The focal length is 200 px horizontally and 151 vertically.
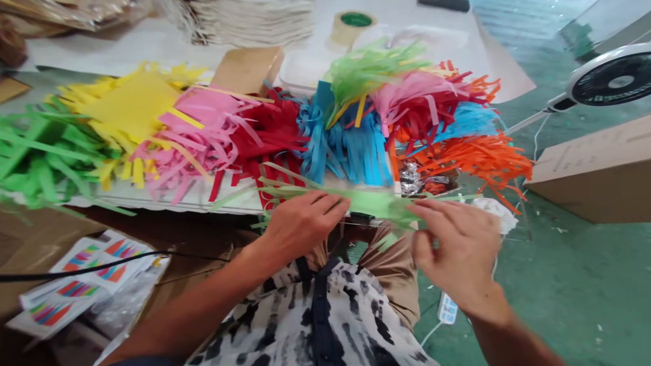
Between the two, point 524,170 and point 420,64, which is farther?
point 524,170

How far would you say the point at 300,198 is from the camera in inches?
10.78

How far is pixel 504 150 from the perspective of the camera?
35.4cm

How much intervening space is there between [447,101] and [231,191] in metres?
0.415

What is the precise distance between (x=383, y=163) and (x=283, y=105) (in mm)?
223

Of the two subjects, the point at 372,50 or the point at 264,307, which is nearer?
the point at 372,50

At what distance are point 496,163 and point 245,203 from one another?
44.8 centimetres

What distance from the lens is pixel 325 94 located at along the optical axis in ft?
1.119

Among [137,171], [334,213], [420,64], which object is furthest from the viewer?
[137,171]

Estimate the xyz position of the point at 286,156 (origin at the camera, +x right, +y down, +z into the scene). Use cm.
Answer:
(-6.9, -6.2, 34.9)

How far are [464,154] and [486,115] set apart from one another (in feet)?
0.286

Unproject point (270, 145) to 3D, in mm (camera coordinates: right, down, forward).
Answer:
(-92, -84, 336)

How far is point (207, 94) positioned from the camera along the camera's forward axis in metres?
0.335

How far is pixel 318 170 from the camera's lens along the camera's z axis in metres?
0.341

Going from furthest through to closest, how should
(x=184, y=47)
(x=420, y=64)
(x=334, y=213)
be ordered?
(x=184, y=47), (x=420, y=64), (x=334, y=213)

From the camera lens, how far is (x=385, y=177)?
0.358m

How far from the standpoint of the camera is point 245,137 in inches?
12.90

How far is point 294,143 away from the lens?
33.9 cm

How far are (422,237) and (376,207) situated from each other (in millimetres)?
103

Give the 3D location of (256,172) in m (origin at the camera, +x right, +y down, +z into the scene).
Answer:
(-0.115, -0.024, 0.331)

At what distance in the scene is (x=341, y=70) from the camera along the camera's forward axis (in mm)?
325

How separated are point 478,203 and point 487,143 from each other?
0.475ft

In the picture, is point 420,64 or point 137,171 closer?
point 420,64
